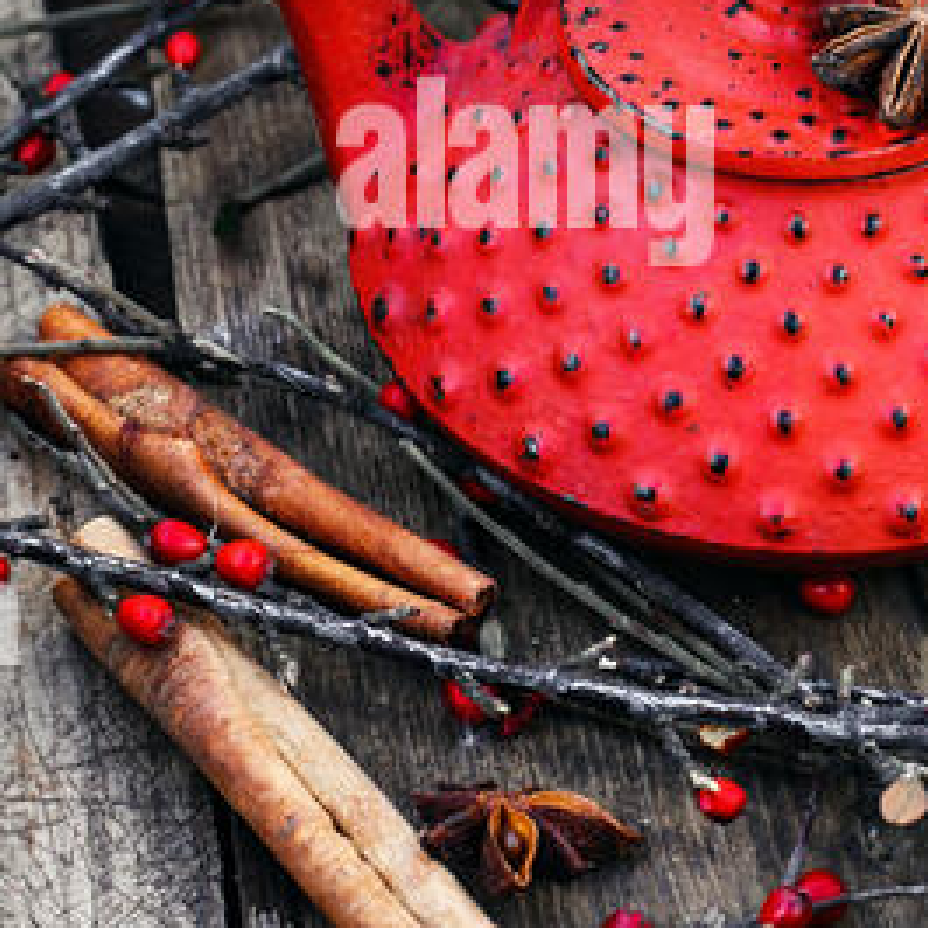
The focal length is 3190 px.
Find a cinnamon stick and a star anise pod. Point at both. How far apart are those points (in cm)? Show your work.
Cinnamon stick: at (267, 471), depth: about 46.1 cm
Star anise pod: at (520, 831), depth: about 42.3 cm
Difference across the image: about 5.8 cm
Depth difference = 46.1 - 42.3 = 3.8 cm
Straight-line distance = sqrt(difference across the image^2 + depth difference^2) = sqrt(5.8^2 + 3.8^2) = 6.9 cm
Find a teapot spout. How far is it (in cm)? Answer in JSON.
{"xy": [344, 19], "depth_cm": 45.9}
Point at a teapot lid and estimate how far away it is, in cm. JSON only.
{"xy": [751, 36], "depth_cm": 43.5}
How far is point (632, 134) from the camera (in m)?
0.432
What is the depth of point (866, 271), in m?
0.428
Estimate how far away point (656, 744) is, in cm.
44.5
